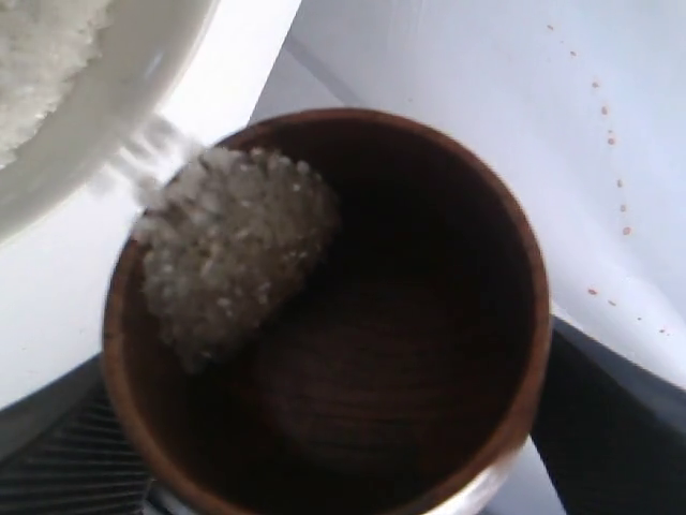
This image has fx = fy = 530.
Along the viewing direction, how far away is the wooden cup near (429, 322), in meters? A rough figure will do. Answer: 0.12 m
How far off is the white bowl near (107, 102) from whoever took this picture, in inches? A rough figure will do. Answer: 6 in
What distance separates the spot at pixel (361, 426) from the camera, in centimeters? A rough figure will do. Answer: 12 cm
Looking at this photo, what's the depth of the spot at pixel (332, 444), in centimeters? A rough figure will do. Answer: 12 cm
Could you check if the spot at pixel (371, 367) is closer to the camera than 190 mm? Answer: yes
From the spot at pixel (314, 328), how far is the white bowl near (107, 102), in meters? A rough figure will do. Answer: 0.08 m
